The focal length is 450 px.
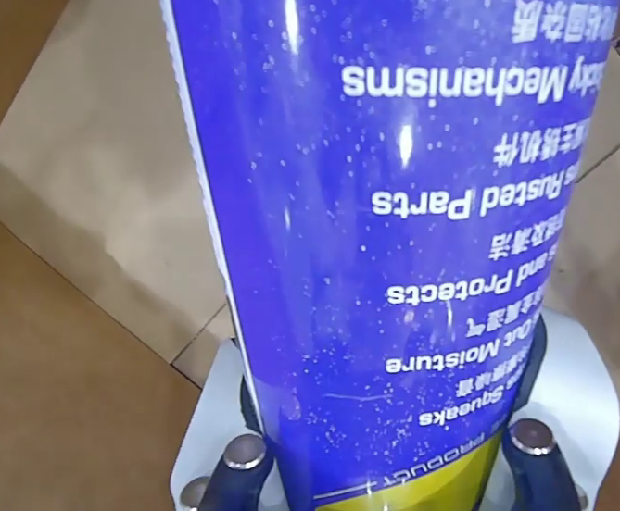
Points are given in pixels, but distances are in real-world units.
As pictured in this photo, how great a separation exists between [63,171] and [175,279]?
6.3 cm

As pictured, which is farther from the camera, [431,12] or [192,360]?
[192,360]

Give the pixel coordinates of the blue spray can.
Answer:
(394, 106)

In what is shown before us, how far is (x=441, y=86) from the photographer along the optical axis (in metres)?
0.06

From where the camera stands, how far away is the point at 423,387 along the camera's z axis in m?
0.07

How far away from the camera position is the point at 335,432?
0.08 metres

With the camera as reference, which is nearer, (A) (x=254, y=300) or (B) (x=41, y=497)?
(A) (x=254, y=300)

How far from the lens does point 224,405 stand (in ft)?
0.34

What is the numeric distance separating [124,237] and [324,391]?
0.559ft

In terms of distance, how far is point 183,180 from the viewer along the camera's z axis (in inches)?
8.13

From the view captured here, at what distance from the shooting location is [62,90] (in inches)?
8.11

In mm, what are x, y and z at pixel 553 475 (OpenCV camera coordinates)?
(41, 38, 67)

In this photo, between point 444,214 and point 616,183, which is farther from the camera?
point 616,183

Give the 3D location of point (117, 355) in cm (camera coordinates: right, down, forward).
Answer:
(-8.6, 4.7, 22.0)

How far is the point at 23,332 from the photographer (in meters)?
0.20

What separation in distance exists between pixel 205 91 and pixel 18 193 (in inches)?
7.63

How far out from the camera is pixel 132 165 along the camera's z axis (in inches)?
8.23

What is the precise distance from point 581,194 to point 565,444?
0.13 meters
